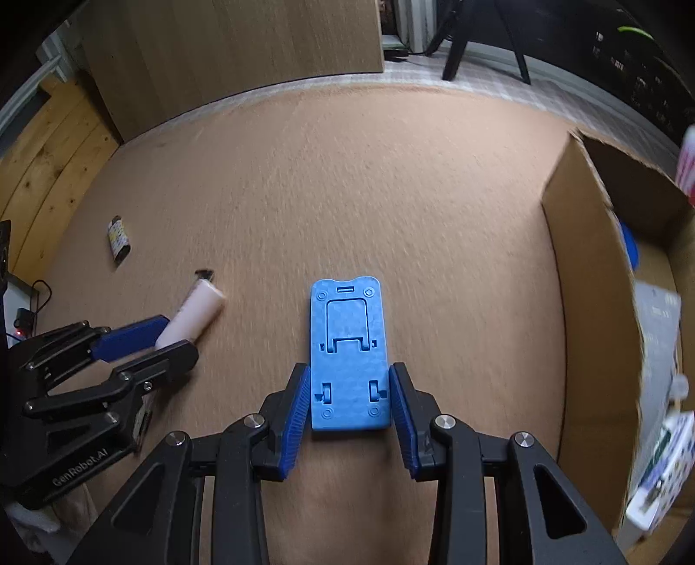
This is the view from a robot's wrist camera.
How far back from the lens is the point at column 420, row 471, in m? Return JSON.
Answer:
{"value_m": 0.062}
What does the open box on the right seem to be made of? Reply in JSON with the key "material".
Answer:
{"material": "cardboard"}
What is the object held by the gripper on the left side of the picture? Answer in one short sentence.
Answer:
It is a small pale pink bottle or tube with a dark cap.
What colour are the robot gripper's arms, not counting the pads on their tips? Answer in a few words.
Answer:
Mostly black
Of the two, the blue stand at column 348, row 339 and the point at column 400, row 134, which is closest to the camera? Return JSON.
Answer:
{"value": "blue stand at column 348, row 339"}
